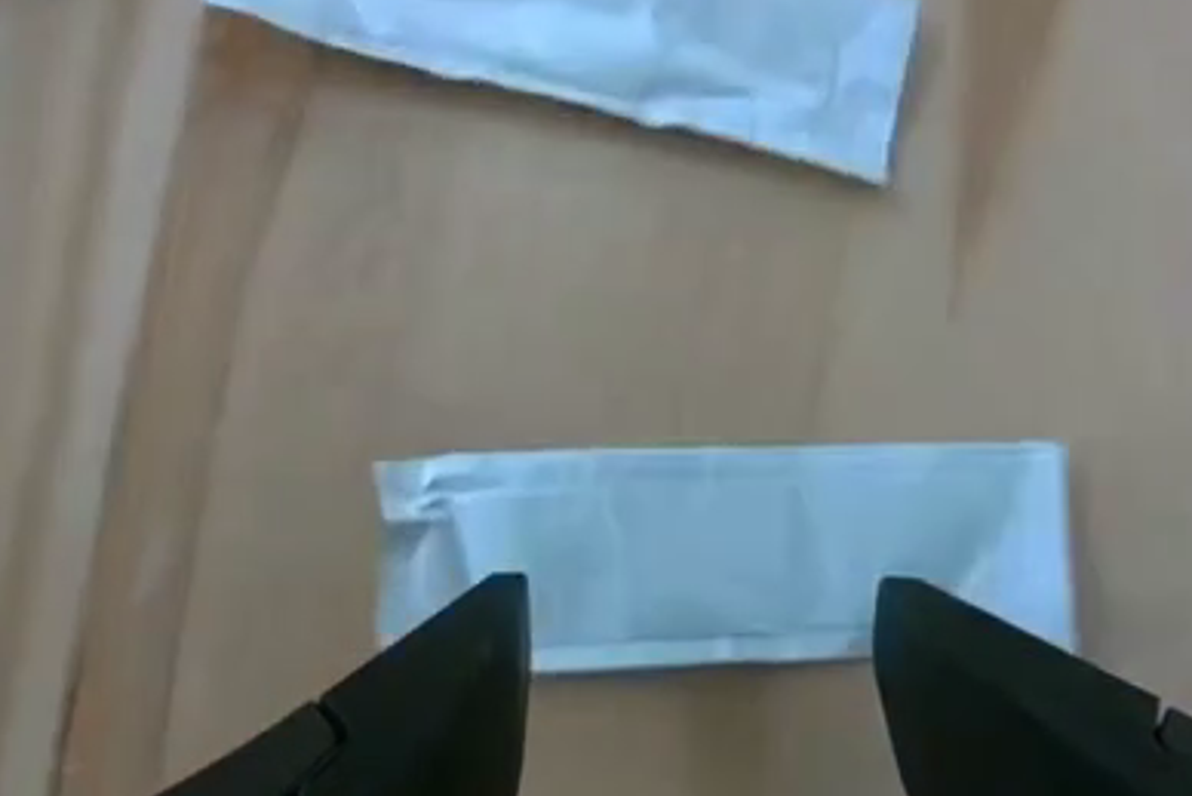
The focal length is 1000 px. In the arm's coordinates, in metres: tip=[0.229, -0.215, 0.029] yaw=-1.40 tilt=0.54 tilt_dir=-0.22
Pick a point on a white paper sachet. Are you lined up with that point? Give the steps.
White paper sachet: at (701, 554)
Where the gripper would land: (656, 626)
Offset right in the picture: about 0.006 m
Offset up in the picture: about 0.009 m
Picture right, in the arm's axes = (cos(yaw), sin(yaw)) = (cos(-1.40), sin(-1.40)) = (0.170, -0.985)
Picture up, in the arm's axes = (-sin(yaw), cos(yaw)) = (0.985, 0.170)
Move = offset right * picture right + offset up * picture up = 0.006 * (0.170, -0.985) + 0.009 * (0.985, 0.170) = (0.010, -0.004) m
Target = tip + move = (0.229, -0.215) + (0.010, -0.004) = (0.239, -0.219) m
Length of the move = sqrt(0.010^2 + (-0.004)^2) = 0.011 m
Lined up (within 0.02 m)? 0.011 < 0.02, so yes
